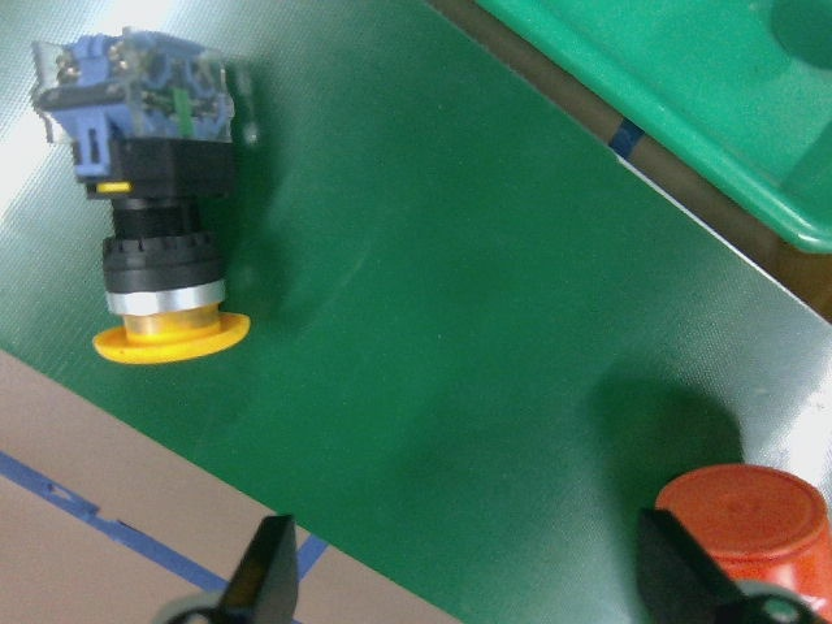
Q1. Align with the orange cylinder: left or right?
A1. right

Q2. Forward gap along the gripper's axis between gripper tips and the orange cylinder in centimeters? Just the number.
A2. 0.6

